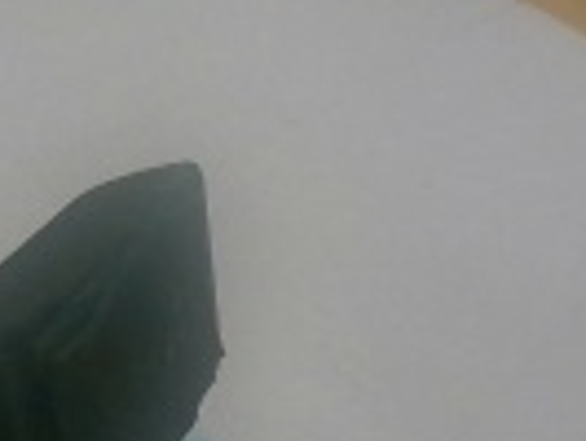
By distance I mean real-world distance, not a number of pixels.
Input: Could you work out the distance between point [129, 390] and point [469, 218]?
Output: About 24.3 cm.
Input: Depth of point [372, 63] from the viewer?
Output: It's roughly 37.5 cm from the lens.
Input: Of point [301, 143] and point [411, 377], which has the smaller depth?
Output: The closer one is point [411, 377].
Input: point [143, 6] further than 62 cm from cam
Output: no
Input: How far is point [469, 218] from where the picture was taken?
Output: I'd say 31.5 cm.
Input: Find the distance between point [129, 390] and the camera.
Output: Approximately 8.3 cm.
